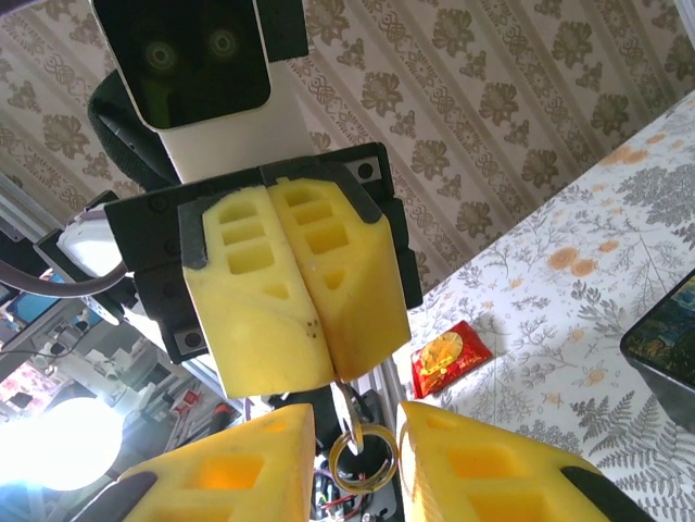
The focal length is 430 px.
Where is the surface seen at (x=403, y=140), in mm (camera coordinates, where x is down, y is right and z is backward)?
(-199, 88, -705)

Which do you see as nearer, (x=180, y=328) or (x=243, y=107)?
(x=243, y=107)

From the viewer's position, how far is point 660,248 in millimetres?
453

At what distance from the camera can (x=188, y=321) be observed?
15.7cm

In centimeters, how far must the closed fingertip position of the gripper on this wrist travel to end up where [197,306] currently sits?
4.4

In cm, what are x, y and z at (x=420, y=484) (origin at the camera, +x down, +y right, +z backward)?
(3.5, 1.1, -6.6)

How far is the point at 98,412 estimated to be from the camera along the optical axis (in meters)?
0.69

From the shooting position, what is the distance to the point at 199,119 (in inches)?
5.27

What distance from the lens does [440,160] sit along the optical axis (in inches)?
28.36

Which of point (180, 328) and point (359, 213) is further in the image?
point (180, 328)

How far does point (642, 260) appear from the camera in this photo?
45.9 centimetres

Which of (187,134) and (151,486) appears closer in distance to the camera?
(151,486)

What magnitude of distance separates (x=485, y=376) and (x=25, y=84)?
77.3 cm

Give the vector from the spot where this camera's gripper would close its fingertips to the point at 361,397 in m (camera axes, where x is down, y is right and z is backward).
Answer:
(0.159, 0.014, -0.510)

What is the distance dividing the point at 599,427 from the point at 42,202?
0.83m

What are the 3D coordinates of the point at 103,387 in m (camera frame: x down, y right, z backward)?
(0.367, -0.714, -1.214)

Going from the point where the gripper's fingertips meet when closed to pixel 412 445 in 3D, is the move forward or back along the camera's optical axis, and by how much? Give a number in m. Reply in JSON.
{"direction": "back", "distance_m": 0.020}

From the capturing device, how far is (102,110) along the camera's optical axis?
194 millimetres

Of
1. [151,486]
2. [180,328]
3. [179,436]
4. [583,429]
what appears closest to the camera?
[151,486]

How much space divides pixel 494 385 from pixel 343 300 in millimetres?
438

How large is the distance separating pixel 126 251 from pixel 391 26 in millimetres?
633

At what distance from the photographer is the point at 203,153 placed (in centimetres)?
14.3

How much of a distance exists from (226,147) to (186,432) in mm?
992

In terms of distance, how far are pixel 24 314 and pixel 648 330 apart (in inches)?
39.95

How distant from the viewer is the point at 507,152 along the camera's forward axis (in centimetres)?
72.4

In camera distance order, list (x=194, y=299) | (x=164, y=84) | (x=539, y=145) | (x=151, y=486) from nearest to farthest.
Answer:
(x=151, y=486) → (x=194, y=299) → (x=164, y=84) → (x=539, y=145)

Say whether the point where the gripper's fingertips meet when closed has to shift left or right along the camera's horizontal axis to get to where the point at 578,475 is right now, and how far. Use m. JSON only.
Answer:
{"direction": "right", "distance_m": 0.032}
